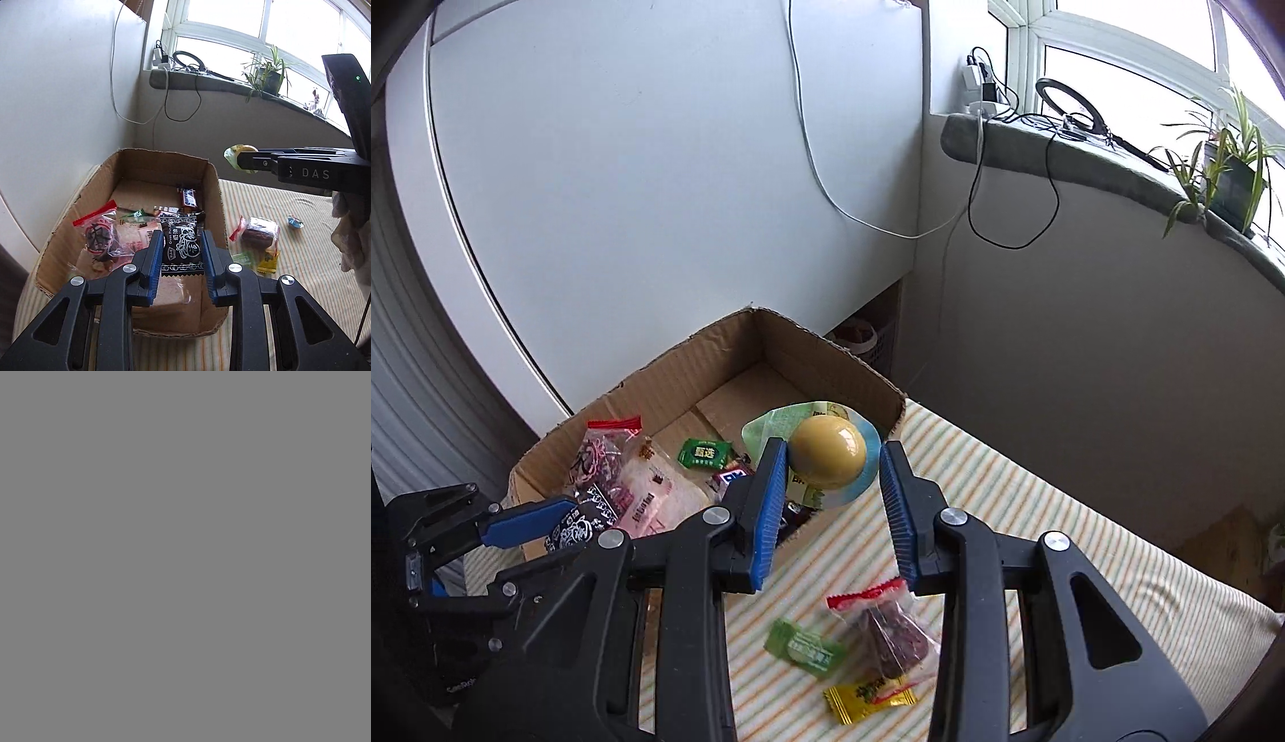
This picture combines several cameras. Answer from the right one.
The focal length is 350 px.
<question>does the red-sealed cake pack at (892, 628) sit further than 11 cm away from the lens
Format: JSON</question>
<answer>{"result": true}</answer>
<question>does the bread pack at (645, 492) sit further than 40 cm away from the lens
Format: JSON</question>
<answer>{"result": false}</answer>
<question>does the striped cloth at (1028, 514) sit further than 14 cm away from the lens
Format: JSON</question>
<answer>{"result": true}</answer>
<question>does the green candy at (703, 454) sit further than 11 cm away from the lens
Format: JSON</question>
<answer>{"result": true}</answer>
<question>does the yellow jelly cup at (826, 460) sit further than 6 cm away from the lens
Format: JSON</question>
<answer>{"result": true}</answer>
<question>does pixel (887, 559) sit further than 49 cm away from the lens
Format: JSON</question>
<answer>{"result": false}</answer>
